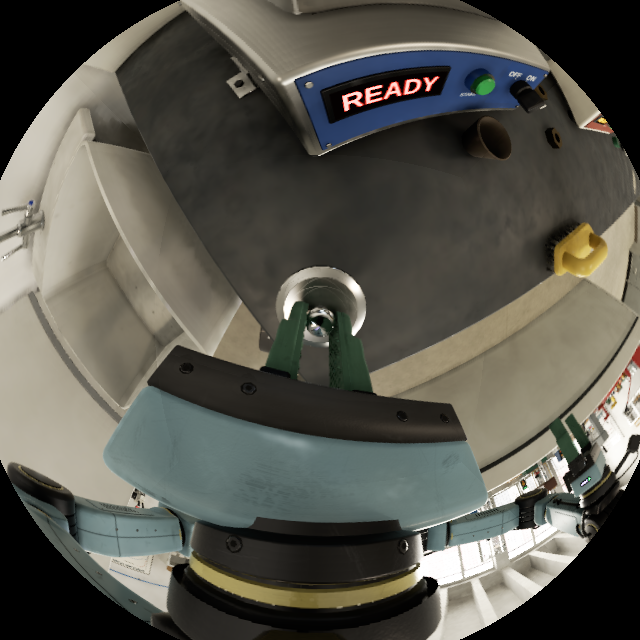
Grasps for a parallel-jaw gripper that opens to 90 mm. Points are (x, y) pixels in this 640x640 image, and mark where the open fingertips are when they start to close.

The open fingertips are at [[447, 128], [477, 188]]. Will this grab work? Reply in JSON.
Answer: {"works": false, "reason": "slips"}

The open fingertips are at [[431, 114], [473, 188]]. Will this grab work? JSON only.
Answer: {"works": false, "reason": "slips"}

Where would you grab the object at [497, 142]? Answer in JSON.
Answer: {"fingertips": [[462, 114], [490, 171]]}

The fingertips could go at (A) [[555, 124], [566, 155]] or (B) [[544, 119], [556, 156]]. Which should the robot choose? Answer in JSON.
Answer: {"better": "B", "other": "misses"}

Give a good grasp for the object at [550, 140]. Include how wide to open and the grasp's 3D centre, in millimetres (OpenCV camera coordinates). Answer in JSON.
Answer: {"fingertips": [[545, 121], [557, 155]], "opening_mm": 55, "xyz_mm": [339, -265, 75]}

